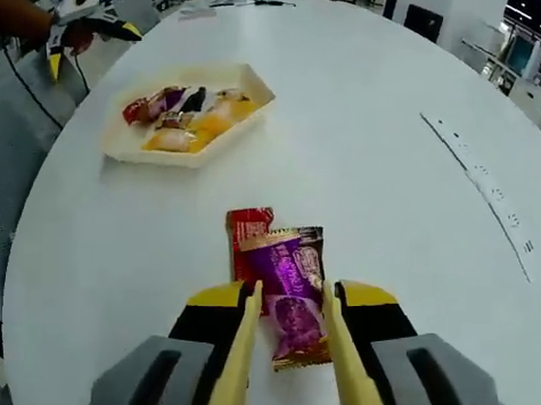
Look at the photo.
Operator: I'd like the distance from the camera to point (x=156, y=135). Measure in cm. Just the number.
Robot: 21.1
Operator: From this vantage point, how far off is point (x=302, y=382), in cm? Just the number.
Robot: 12.0
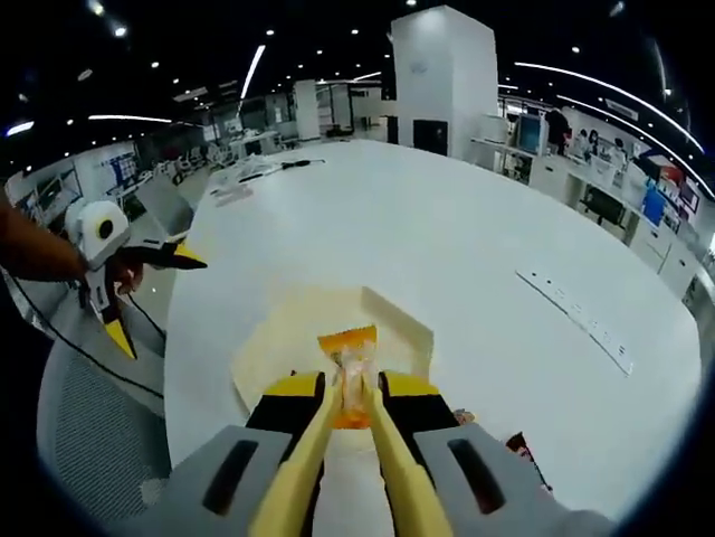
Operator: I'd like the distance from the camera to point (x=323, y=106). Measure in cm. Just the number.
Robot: 525.4
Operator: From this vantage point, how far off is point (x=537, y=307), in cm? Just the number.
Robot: 27.9
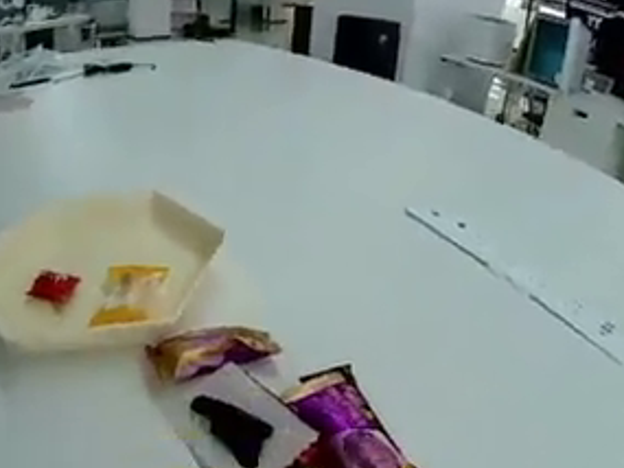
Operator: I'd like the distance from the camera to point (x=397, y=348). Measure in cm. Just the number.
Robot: 32.4
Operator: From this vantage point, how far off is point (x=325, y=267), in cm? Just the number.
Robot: 40.7
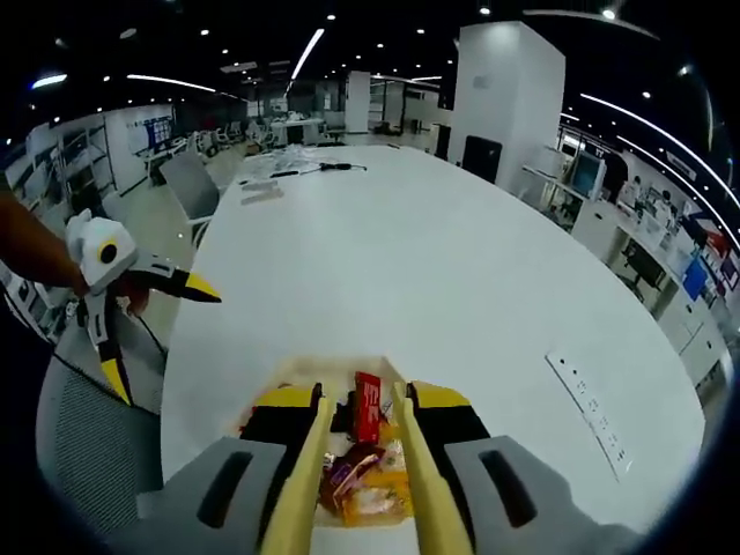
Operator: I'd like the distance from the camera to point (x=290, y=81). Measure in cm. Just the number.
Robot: 464.7
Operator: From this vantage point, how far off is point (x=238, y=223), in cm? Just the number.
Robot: 58.8
